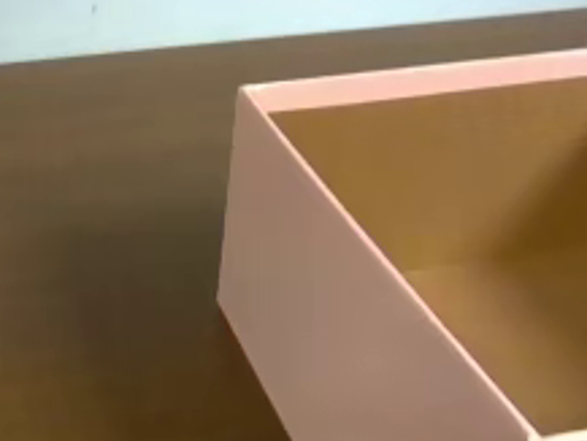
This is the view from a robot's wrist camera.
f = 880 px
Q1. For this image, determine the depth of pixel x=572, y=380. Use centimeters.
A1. 38 cm

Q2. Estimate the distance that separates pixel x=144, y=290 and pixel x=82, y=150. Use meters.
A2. 0.14 m

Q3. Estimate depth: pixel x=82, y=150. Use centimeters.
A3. 50 cm

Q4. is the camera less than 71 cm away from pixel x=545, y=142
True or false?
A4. True

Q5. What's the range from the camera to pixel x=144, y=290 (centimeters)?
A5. 40 cm

